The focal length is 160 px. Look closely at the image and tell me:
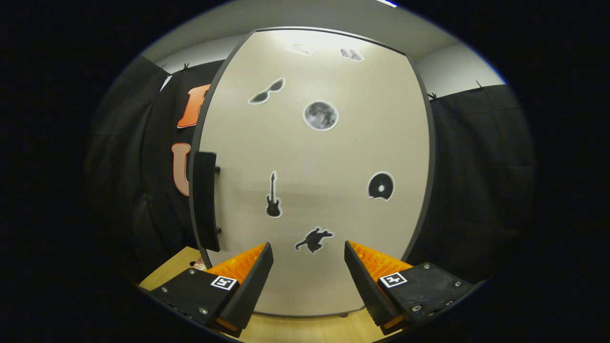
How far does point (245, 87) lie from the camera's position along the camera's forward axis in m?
0.170

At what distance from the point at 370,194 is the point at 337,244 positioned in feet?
0.312

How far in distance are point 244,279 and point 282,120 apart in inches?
7.42

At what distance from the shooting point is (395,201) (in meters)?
0.200

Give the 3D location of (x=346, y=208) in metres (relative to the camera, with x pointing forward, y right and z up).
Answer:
(0.194, 0.054, -0.051)

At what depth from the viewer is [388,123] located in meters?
0.189

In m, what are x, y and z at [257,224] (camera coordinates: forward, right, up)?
(0.187, -0.065, -0.076)

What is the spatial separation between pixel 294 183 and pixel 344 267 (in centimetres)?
18.4

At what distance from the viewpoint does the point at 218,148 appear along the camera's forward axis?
0.174 m

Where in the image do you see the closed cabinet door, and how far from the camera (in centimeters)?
(324, 152), 18.5 centimeters

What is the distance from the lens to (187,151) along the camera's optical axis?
573 millimetres

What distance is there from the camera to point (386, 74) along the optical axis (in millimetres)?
183

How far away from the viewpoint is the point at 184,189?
593 millimetres

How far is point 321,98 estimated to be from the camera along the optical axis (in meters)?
0.179

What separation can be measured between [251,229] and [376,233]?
0.185 meters
